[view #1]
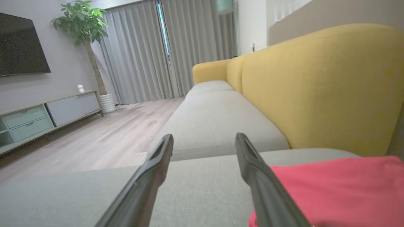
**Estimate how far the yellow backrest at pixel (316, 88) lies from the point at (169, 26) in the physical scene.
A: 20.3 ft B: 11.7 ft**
B

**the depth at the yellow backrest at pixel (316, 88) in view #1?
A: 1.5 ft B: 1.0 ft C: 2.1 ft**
A

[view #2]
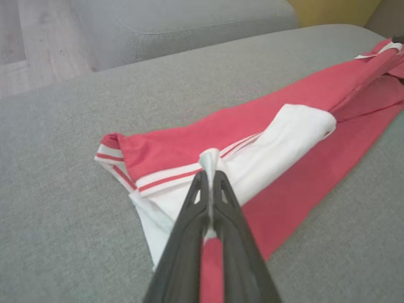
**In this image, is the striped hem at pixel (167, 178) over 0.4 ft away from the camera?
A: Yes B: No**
A

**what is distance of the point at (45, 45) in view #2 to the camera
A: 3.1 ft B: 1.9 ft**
A

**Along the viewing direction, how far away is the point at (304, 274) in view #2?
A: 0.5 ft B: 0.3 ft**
A

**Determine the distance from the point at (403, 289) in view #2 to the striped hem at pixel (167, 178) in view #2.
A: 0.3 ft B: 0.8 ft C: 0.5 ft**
B

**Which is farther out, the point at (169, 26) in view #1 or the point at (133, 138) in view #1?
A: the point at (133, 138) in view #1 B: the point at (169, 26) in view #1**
B

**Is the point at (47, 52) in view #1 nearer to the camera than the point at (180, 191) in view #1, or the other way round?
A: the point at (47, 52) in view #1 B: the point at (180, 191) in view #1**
B

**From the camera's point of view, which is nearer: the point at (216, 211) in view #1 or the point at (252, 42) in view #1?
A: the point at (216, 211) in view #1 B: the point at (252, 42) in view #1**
A

